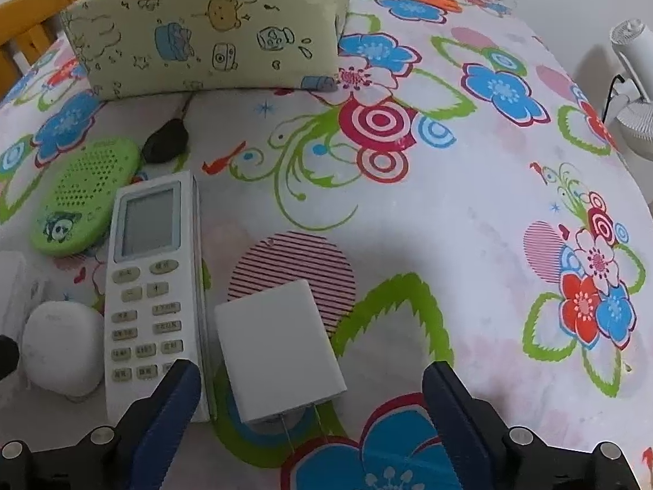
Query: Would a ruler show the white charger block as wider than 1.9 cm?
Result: yes
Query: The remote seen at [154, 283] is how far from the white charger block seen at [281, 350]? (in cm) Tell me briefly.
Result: 6.3 cm or so.
